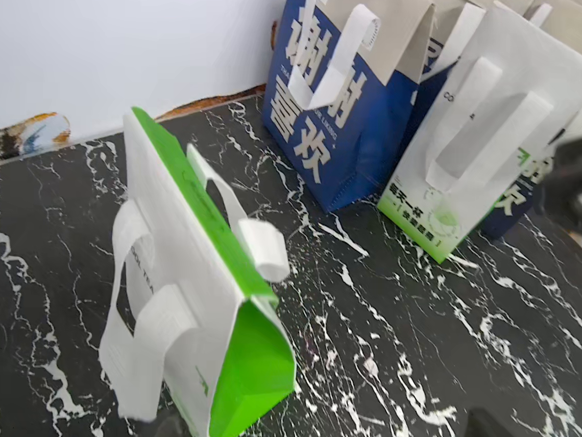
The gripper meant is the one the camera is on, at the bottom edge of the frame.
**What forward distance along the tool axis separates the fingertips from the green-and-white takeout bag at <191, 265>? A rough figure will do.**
7 cm.

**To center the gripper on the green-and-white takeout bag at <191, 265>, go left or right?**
Left.

